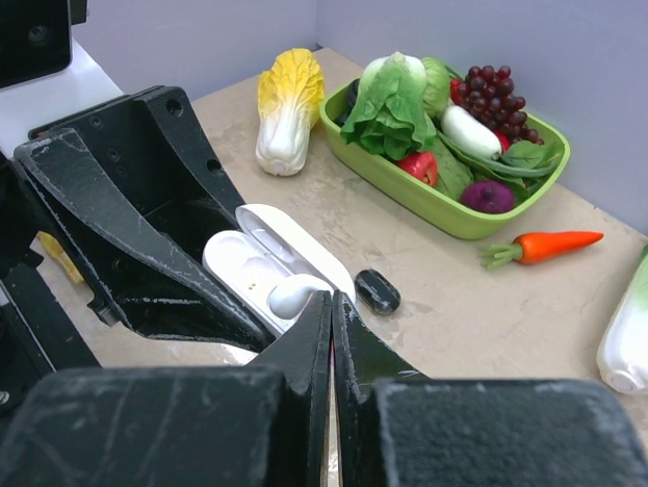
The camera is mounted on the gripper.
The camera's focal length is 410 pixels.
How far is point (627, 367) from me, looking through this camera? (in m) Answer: It's 0.425 metres away.
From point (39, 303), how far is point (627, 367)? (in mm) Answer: I get 679 millimetres.
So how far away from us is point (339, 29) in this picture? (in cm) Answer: 87.3 centimetres or so.
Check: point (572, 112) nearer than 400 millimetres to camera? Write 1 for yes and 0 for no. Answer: 0
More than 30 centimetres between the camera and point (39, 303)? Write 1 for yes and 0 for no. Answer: 1
